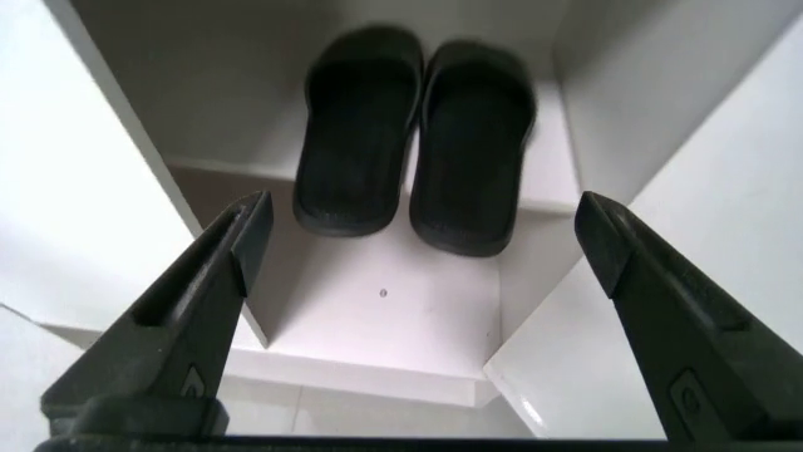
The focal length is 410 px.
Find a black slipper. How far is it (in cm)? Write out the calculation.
Position in the image: (478, 108)
Edges: (421, 140), (522, 157)
Size in the image = √((522 - 421)² + (157 - 140)²) = 102 px
Actual size ≈ 6.9 cm
Depth = focal length × actual size / size in the image = 410 × 6.9 / 102 = 27.7 cm
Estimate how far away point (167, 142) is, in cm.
30.1
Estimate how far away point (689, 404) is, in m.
0.081
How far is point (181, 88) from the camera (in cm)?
32.3
